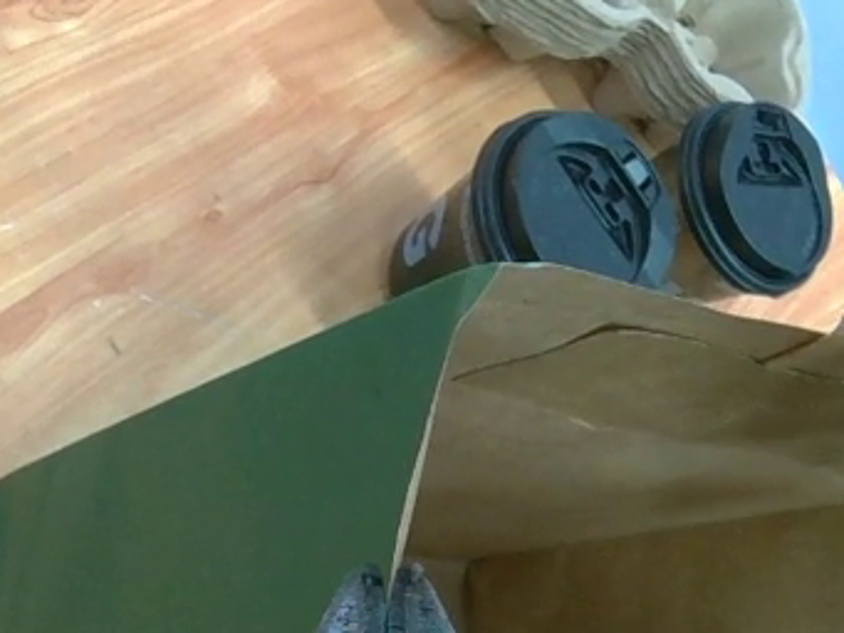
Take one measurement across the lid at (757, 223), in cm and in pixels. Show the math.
Real size: about 8.5 cm
Opposite edges: (757, 102), (757, 293)
Apparent size = 293 - 102 = 191 px
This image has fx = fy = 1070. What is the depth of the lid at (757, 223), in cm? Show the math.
Depth = focal length * real size / apparent size = 1070 * 8.5 / 191 = 47.6 cm
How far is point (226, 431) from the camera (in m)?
0.20
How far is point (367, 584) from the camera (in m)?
0.14
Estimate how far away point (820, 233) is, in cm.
48.6
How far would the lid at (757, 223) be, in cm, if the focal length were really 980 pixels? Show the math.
Depth = focal length * real size / apparent size = 980 * 8.5 / 191 = 43.6 cm
